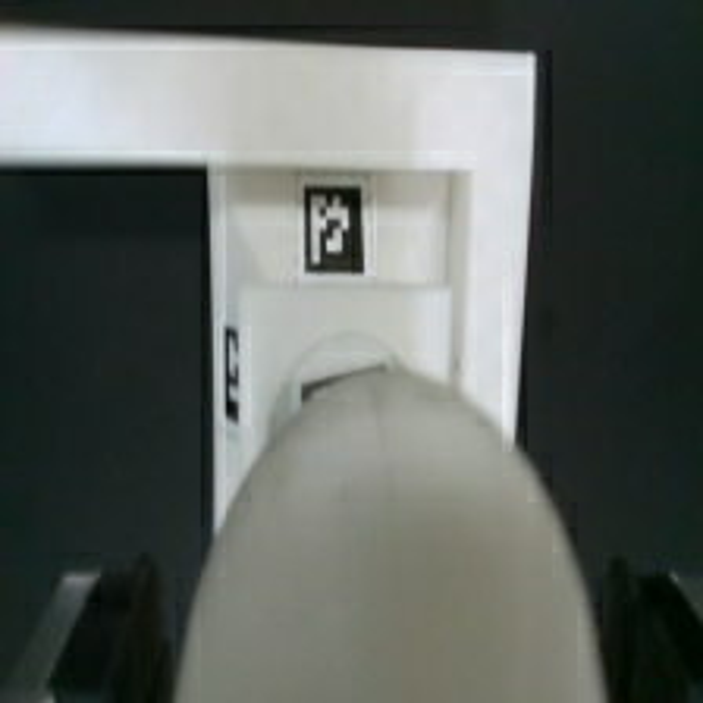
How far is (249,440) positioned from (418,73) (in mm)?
81

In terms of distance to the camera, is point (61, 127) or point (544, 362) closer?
point (61, 127)

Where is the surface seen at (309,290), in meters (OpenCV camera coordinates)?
(-0.012, -0.008, 0.127)

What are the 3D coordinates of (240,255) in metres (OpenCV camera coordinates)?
(-0.040, -0.017, 0.170)

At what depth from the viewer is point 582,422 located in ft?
0.684

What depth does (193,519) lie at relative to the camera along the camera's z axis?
0.643ft

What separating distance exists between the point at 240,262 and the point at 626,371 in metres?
0.158

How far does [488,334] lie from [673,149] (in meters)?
0.094

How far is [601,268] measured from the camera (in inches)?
7.86

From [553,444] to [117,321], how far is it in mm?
175

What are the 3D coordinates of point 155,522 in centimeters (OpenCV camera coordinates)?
(-7.9, 3.9, 19.5)

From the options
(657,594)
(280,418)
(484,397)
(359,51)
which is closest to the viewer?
(657,594)

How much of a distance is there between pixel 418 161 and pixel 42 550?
164 mm

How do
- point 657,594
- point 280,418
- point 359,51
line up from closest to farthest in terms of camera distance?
point 657,594 → point 280,418 → point 359,51

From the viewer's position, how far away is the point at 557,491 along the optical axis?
0.696ft

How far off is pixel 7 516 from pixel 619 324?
244 mm

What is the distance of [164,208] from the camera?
0.179 meters

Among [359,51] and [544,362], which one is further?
[544,362]

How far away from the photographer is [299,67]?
5.88 inches

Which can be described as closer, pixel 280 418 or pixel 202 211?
pixel 280 418

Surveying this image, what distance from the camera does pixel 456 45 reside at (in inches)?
7.16

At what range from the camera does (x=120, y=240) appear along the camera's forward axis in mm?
178

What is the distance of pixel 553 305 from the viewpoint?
0.200m
